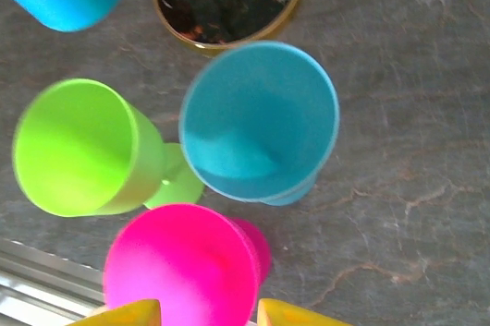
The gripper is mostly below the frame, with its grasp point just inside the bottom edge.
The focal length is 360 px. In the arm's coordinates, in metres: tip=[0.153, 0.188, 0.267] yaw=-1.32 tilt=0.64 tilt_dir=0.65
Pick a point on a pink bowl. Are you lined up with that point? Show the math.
Pink bowl: pixel (181, 255)
Spot straight below the gripper: (285, 251)
Offset right in the image ≈ -0.042 m
Offset up in the image ≈ 0.008 m
Image right, in the arm's axes = (cos(yaw), sin(yaw)) = (cos(-1.32), sin(-1.32)) = (0.248, -0.969)
Image up, in the arm's axes = (-sin(yaw), cos(yaw)) = (0.969, 0.248)
Move = offset right × image right + offset up × image up = -0.042 × (0.248, -0.969) + 0.008 × (0.969, 0.248) = (-0.003, 0.043) m
Goal = tip + move = (0.153, 0.188) + (-0.003, 0.043) = (0.150, 0.231) m
Length of the move = √((-0.003)² + 0.043²) = 0.043 m
Lined up (within 0.02 m)? 0.043 ≥ 0.02, so no
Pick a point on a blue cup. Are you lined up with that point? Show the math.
Blue cup: pixel (259, 124)
Spot straight below the gripper: (285, 251)
Offset right in the image ≈ -0.010 m
Offset up in the image ≈ 0.099 m
Image right, in the arm's axes = (cos(yaw), sin(yaw)) = (cos(-1.32), sin(-1.32)) = (0.248, -0.969)
Image up, in the arm's axes = (-sin(yaw), cos(yaw)) = (0.969, 0.248)
Move = offset right × image right + offset up × image up = -0.010 × (0.248, -0.969) + 0.099 × (0.969, 0.248) = (0.093, 0.034) m
Goal = tip + move = (0.153, 0.188) + (0.093, 0.034) = (0.246, 0.222) m
Length of the move = √(0.093² + 0.034²) = 0.099 m
Lined up (within 0.02 m)? 0.099 ≥ 0.02, so no
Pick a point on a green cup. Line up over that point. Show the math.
Green cup: pixel (91, 156)
Spot straight below the gripper: (285, 251)
Offset right in the image ≈ -0.138 m
Offset up in the image ≈ 0.078 m
Image right, in the arm's axes = (cos(yaw), sin(yaw)) = (cos(-1.32), sin(-1.32)) = (0.248, -0.969)
Image up, in the arm's axes = (-sin(yaw), cos(yaw)) = (0.969, 0.248)
Move = offset right × image right + offset up × image up = -0.138 × (0.248, -0.969) + 0.078 × (0.969, 0.248) = (0.041, 0.153) m
Goal = tip + move = (0.153, 0.188) + (0.041, 0.153) = (0.194, 0.341) m
Length of the move = √(0.041² + 0.153²) = 0.158 m
Already lined up (within 0.02 m)? 0.158 ≥ 0.02, so no
